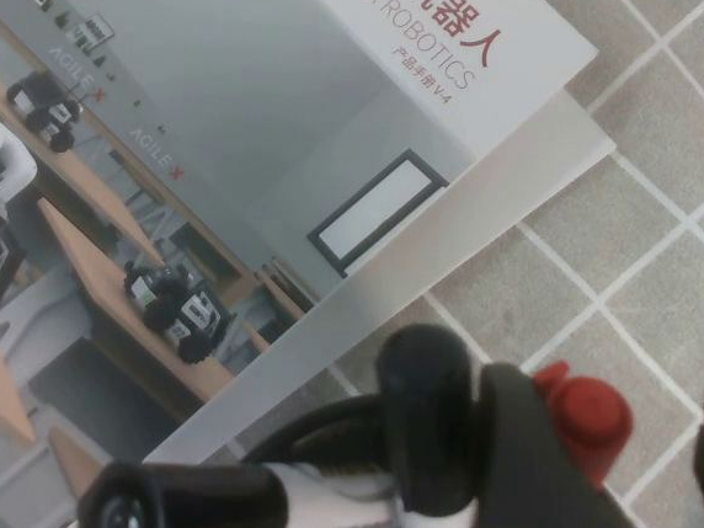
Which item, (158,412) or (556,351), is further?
(556,351)

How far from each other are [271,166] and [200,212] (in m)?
0.027

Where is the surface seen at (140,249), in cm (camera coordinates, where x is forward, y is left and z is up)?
(23.1, 6.6, 0.5)

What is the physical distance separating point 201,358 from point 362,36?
0.383ft

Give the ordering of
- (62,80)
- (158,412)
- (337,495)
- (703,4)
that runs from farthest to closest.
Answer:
(703,4) → (62,80) → (158,412) → (337,495)

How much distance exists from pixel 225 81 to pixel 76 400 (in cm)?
11.1

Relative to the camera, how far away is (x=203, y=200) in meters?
0.235

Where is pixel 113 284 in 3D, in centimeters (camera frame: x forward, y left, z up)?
(22.9, 7.4, -0.6)

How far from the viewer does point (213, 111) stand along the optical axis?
24.1 centimetres

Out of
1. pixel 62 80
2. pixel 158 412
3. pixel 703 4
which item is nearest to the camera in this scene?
pixel 158 412

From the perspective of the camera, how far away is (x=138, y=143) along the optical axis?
0.782 ft

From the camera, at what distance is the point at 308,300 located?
22.9 centimetres

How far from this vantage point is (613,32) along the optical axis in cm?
26.1

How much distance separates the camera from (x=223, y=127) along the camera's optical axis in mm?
240

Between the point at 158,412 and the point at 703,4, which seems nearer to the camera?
the point at 158,412

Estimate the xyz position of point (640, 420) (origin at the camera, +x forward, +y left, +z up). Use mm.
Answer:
(240, -91, -50)

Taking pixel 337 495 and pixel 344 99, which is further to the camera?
pixel 344 99

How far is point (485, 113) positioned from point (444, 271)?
5.2cm

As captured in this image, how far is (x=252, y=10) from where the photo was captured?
0.247m

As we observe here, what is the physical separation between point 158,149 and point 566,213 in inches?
5.34

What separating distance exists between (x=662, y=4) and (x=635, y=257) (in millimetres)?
90

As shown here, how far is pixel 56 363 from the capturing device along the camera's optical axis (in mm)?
224

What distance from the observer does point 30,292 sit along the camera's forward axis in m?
0.228
